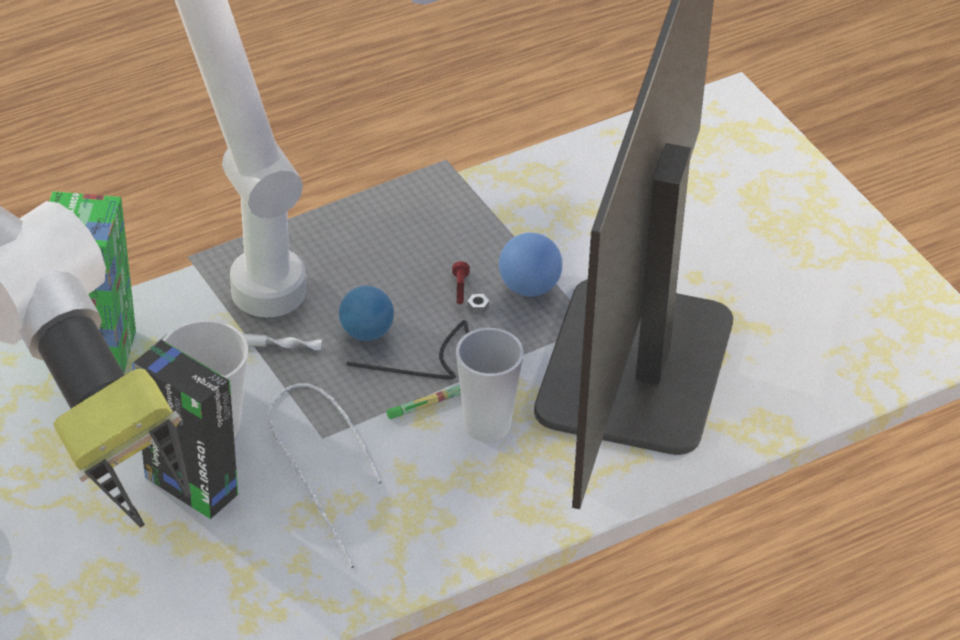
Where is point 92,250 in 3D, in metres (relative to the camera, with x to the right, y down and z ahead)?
(-0.326, -0.058, 2.097)

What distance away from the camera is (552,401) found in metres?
2.50

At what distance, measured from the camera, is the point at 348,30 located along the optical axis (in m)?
4.05

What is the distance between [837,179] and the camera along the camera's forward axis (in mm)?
2757

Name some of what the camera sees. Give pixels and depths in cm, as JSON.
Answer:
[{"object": "cup", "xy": [488, 381], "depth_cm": 239.4}]

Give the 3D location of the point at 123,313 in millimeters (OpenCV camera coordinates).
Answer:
(-357, -7, 2495)

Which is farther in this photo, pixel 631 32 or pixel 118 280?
pixel 631 32

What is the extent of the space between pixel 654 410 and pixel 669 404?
1.8 centimetres

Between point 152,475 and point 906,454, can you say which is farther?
point 906,454

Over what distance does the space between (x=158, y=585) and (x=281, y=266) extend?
39.3cm

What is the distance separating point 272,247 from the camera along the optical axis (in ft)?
8.32

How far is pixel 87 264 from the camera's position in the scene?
2.10 meters

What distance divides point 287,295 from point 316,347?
0.214ft

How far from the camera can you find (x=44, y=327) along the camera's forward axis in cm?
205.2

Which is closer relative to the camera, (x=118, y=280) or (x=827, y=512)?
(x=118, y=280)

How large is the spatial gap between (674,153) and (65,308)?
2.048ft

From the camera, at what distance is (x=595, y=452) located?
2.32m

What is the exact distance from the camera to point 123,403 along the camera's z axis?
2014mm
